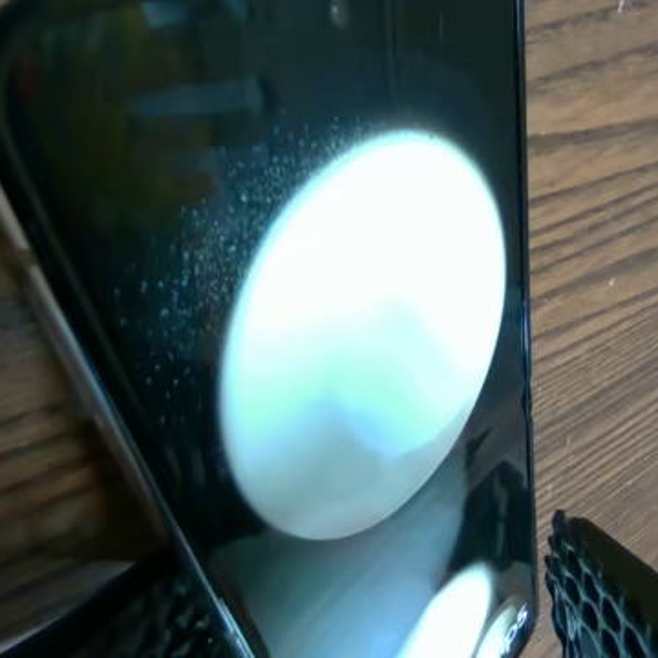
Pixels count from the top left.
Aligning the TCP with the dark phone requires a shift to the left.
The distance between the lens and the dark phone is 6.2 centimeters.
